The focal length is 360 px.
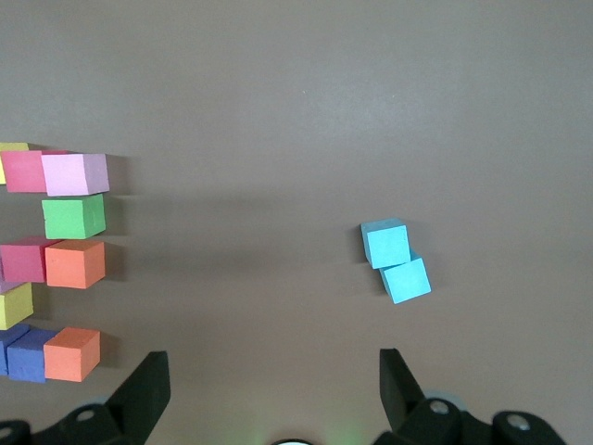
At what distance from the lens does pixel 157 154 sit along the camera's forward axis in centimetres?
56.6

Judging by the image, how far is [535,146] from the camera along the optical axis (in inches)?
22.12

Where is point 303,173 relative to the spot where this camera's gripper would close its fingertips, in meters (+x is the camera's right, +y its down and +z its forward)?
(0.018, -0.140, 0.409)

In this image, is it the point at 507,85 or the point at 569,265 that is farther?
the point at 569,265

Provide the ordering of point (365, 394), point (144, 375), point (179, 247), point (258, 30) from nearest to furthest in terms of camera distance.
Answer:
point (144, 375) → point (258, 30) → point (179, 247) → point (365, 394)

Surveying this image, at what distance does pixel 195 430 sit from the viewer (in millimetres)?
675

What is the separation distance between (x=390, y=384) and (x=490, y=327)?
59.4 centimetres

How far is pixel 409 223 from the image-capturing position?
589 mm

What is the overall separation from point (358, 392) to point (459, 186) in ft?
1.336

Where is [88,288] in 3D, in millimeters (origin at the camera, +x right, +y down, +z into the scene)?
(-363, 112, 615)

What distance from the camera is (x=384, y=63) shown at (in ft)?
1.764

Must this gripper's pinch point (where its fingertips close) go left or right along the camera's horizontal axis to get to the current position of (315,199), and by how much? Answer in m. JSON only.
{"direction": "right", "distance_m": 0.038}

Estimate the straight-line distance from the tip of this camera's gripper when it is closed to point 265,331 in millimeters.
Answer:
487

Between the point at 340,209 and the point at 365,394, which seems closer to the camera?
the point at 340,209

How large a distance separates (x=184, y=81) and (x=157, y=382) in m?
0.504

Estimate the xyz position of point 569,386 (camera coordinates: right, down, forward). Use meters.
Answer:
(0.497, 0.297, 0.652)

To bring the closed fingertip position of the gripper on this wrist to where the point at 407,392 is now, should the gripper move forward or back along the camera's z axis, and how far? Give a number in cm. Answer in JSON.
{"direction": "back", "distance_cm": 4.8}

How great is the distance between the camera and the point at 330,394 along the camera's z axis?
2.157ft

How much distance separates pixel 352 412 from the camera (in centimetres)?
66.5

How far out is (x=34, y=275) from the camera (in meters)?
0.546

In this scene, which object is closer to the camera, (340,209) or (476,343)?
(340,209)

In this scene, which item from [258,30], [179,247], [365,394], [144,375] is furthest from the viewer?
[365,394]

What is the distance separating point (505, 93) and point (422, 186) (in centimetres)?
18.6

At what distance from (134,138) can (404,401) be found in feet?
1.857

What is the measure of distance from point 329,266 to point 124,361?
40.9 cm

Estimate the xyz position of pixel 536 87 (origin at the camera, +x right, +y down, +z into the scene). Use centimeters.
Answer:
(36.5, -20.9, 54.4)

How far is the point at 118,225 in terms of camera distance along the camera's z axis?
0.591 metres
